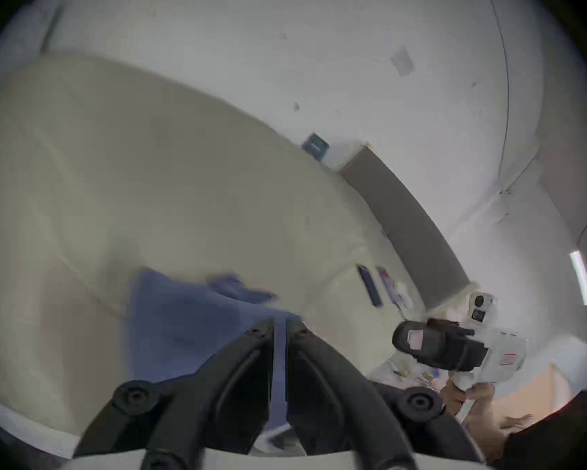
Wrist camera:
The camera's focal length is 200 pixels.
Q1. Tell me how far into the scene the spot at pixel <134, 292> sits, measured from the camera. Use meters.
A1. I'd estimate 0.162 m.

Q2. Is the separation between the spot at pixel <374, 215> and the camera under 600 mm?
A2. No.

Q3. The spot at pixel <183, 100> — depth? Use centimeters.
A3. About 52.4 cm.

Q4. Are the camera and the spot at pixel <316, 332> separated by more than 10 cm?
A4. Yes.

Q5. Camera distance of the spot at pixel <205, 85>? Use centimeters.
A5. Depth: 73.8 cm.

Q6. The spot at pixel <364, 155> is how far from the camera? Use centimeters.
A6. The camera is 131.5 cm from the spot at pixel <364, 155>.

